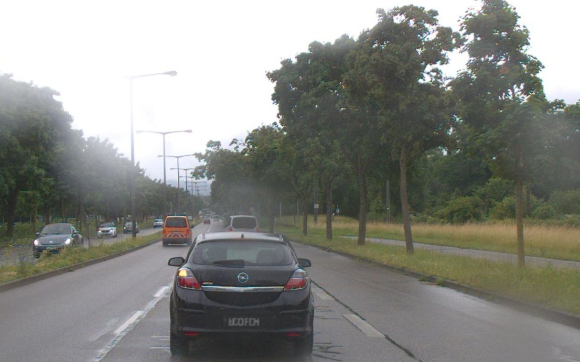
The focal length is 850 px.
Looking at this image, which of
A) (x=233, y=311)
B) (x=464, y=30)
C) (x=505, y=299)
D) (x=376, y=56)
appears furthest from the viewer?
(x=376, y=56)

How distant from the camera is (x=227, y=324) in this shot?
883 cm

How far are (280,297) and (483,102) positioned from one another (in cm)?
1297

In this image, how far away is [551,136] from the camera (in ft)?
63.9

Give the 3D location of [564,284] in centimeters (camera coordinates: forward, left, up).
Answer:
(1697, -546, -198)

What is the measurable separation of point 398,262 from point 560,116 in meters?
10.2

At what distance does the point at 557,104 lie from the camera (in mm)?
21354

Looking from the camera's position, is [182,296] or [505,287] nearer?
[182,296]

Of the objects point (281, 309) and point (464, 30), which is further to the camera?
point (464, 30)

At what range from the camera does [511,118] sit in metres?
19.1

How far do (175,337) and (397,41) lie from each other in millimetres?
24490

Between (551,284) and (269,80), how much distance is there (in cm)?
2971

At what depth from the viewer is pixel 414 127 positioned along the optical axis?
31087 millimetres

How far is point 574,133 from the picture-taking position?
65.3 ft

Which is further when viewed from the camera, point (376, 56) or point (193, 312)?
point (376, 56)

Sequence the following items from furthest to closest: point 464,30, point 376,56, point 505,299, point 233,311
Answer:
1. point 376,56
2. point 464,30
3. point 505,299
4. point 233,311

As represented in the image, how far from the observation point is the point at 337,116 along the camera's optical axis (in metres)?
45.6

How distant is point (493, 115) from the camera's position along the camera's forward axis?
2188 cm

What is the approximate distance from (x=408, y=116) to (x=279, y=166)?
37851 mm

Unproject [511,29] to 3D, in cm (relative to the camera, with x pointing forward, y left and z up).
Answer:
(2178, -559, 365)

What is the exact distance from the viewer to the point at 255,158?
78.3 m

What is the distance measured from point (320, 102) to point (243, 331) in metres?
34.6

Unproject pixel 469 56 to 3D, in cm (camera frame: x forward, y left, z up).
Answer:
(2072, -433, 286)
